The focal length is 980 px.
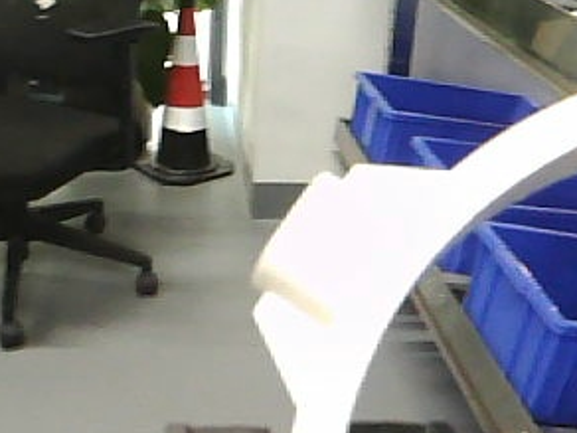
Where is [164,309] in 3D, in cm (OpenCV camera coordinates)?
(-28.7, 21.8, 231.4)

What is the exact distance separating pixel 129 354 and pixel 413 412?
2.027 feet

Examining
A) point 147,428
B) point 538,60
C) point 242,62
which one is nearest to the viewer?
point 538,60

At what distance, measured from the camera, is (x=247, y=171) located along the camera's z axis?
9.656 feet

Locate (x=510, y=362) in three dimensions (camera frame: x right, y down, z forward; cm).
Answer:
(33.8, 22.2, 148.5)

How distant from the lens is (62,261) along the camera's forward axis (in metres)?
2.501

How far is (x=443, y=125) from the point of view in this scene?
7.019ft

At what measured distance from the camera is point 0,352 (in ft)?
6.879

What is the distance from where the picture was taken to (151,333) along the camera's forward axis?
2207mm

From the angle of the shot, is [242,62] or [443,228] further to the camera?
[242,62]

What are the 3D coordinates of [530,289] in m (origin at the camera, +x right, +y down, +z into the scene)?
(0.348, 0.105, 1.405)

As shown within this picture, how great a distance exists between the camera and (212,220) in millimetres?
2795

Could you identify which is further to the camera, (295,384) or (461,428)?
(461,428)

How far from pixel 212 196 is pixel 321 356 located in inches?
112.85

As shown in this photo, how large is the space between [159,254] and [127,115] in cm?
40.1

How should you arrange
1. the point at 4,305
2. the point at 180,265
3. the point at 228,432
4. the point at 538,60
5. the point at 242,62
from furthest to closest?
the point at 242,62
the point at 180,265
the point at 4,305
the point at 538,60
the point at 228,432

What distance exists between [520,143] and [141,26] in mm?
2156

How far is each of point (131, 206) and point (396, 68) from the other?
85.9 centimetres

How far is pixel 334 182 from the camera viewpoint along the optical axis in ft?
0.425

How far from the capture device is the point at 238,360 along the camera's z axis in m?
2.129

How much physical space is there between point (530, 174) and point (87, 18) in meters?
2.421

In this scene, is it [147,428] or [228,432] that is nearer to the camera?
[228,432]

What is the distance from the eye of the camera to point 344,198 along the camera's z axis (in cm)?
12.4
